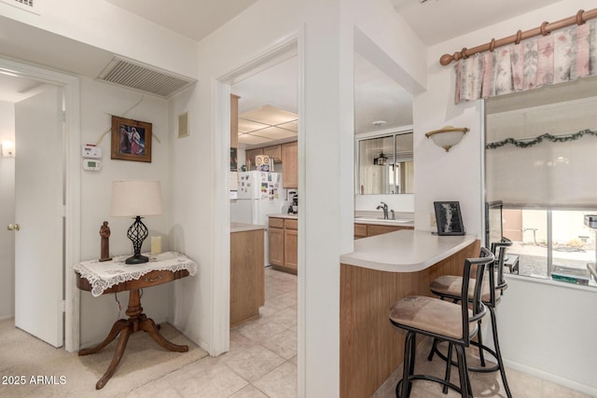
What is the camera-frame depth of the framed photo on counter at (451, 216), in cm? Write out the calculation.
Edge pixels: (449, 201), (449, 235)
True size parallel to the image plane: about 25.9 cm
Size in pixels = 235 - 201 = 34 px
Focal length: about 280 px
Distance from the camera = focal length * true size / size in pixels = 280 * 25.9 / 34 = 213.3 cm
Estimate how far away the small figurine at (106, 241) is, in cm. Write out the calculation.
Edge pixels: (105, 221), (105, 261)
True size parallel to the image plane: about 31.4 cm
Size in pixels = 261 - 221 = 40 px
Distance from the camera = focal length * true size / size in pixels = 280 * 31.4 / 40 = 219.8 cm
